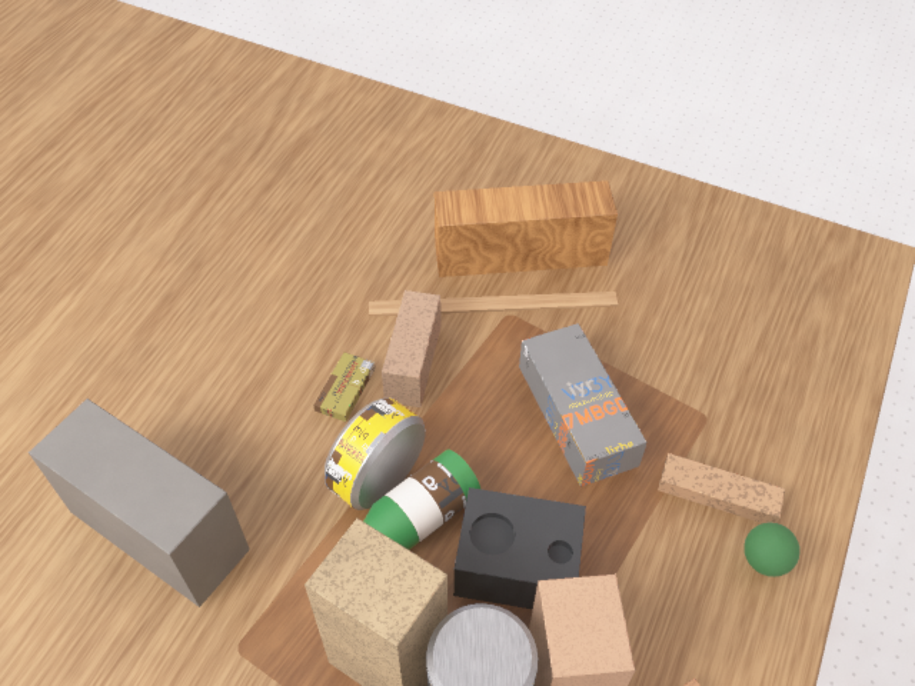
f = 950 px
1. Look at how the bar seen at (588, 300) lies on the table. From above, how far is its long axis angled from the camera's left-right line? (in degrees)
about 3°
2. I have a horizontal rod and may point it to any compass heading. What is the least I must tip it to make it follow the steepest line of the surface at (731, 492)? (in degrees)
about 1°
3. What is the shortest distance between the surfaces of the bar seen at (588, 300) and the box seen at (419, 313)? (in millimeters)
about 8 millimeters
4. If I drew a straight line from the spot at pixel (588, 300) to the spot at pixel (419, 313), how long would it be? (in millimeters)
about 166 millimeters
